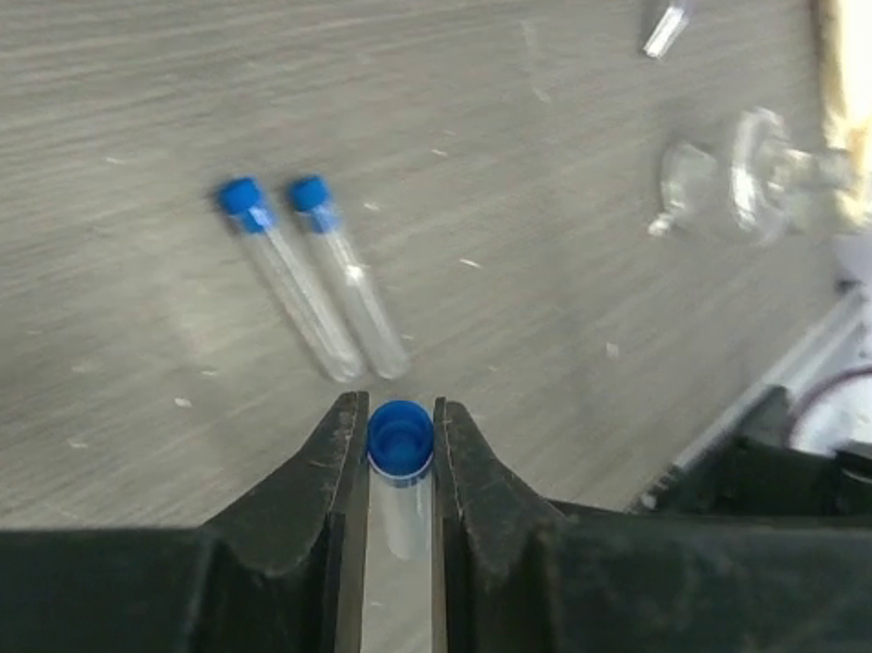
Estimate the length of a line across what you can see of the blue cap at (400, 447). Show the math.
Real size ≈ 1.6 cm
Edges: (400, 401), (400, 485)
Apparent size = 485 - 401 = 84 px
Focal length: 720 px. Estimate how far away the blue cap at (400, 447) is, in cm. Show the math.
Depth = focal length * real size / apparent size = 720 * 1.6 / 84 = 13.7 cm
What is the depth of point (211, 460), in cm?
24.2
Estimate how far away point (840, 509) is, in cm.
41.5
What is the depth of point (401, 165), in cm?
29.0
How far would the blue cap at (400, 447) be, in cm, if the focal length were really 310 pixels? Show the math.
Depth = focal length * real size / apparent size = 310 * 1.6 / 84 = 5.9 cm
